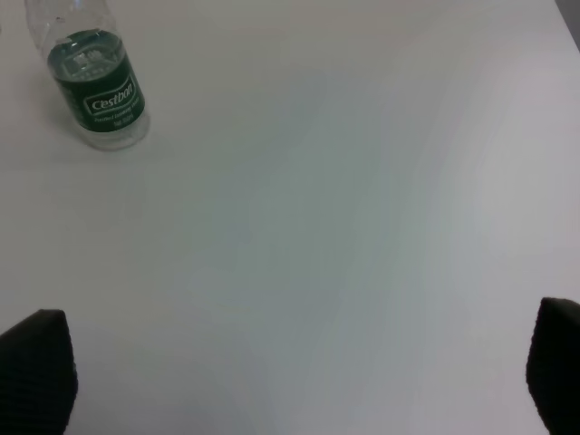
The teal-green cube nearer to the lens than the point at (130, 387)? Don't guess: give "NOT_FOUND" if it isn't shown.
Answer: NOT_FOUND
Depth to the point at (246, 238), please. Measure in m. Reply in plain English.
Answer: 0.386 metres from the camera.
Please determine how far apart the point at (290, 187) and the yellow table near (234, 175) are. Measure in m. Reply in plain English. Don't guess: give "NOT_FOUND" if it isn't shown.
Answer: NOT_FOUND
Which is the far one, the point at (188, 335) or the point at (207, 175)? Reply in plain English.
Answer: the point at (207, 175)
